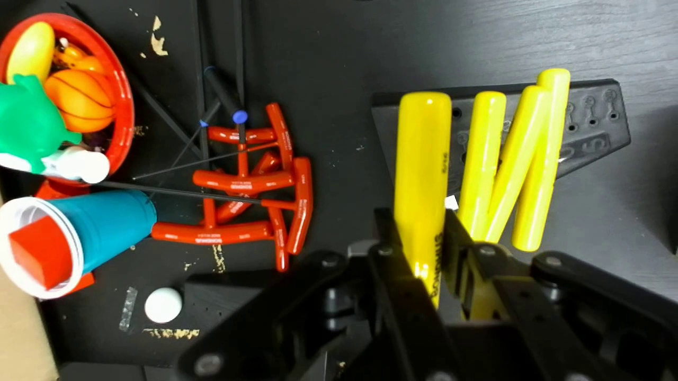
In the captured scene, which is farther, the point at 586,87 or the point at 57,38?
the point at 57,38

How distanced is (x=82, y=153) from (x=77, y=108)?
4.5cm

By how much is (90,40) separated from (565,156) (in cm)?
44.1

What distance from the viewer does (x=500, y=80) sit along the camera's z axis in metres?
0.337

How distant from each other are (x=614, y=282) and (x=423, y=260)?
0.062m

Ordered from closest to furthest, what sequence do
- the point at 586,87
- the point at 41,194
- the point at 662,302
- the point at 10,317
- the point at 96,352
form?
the point at 662,302
the point at 586,87
the point at 41,194
the point at 10,317
the point at 96,352

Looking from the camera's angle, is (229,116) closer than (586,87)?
No

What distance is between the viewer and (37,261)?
1.122ft

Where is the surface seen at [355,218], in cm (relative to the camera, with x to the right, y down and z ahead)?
(1.4, 2.8, 39.8)

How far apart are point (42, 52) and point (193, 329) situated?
34.1 centimetres

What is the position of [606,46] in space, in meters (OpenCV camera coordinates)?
(0.212, -0.116, 0.312)

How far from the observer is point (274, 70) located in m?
0.387

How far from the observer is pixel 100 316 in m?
0.525

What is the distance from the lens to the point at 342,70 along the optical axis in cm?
37.0

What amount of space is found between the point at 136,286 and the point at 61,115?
0.780 ft

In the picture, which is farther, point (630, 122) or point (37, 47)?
point (37, 47)

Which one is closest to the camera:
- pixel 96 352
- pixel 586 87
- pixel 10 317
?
pixel 586 87

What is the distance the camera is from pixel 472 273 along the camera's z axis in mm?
122

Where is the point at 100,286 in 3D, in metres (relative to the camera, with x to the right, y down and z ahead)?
(-0.318, 0.126, 0.512)

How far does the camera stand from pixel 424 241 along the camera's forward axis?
0.150 metres

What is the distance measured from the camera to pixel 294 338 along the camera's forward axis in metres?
0.099

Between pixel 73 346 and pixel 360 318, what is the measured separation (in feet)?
1.976

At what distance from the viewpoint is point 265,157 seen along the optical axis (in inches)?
15.34
